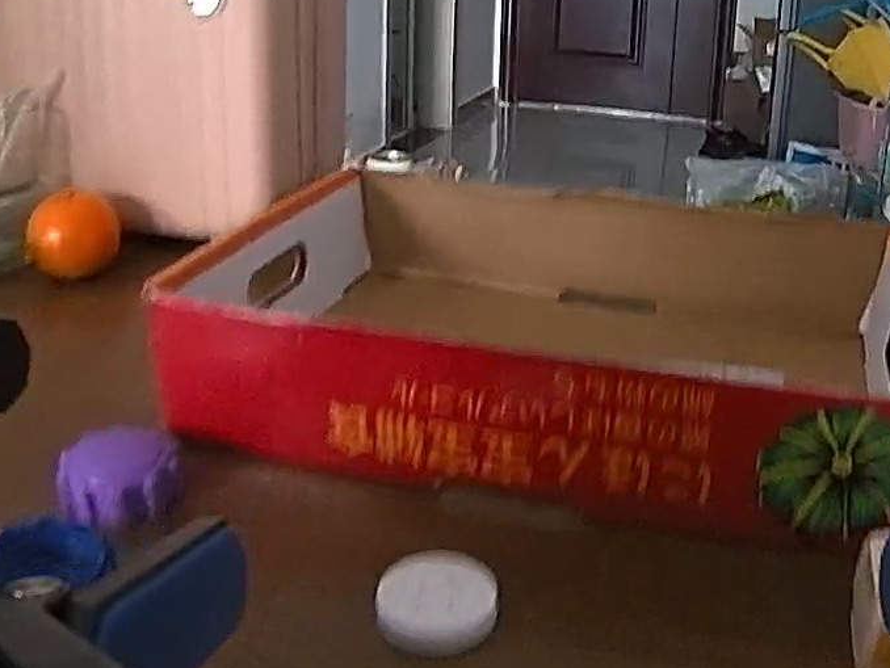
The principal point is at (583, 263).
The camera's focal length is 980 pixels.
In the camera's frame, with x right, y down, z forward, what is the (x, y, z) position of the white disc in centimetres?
(-4.4, 10.1, 31.4)
